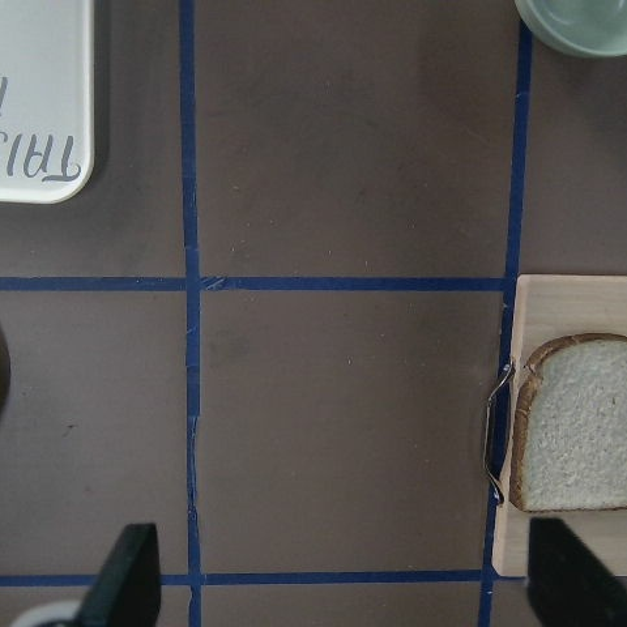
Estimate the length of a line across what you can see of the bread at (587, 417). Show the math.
Real size ≈ 13.6 cm
Edge pixels: (582, 509), (592, 333)
Apparent size = √((592 − 582)² + (509 − 333)²) = 176 px
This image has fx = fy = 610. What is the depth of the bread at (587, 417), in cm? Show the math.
Depth = focal length × real size ÷ apparent size = 610 × 13.6 ÷ 176 = 47.1 cm
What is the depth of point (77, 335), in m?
0.448
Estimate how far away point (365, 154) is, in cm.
43.1
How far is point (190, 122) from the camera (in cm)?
42.4
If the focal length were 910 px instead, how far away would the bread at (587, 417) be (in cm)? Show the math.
Depth = focal length × real size ÷ apparent size = 910 × 13.6 ÷ 176 = 70.3 cm
